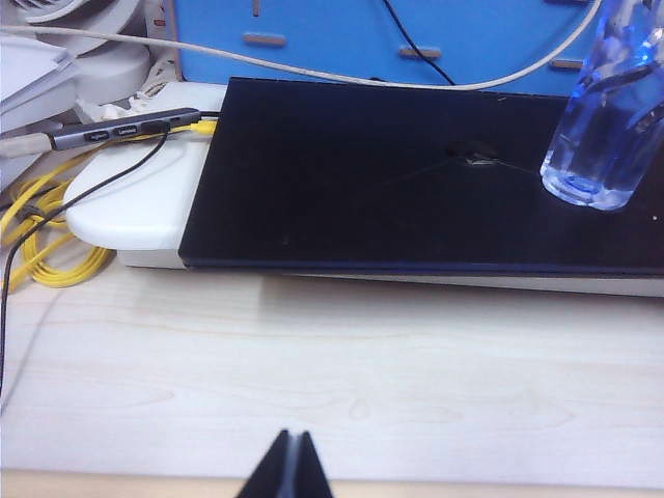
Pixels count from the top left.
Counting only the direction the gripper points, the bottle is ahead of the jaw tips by 20.1 centimeters.
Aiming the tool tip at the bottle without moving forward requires 15.8 centimeters to the right and 0.9 centimeters up.
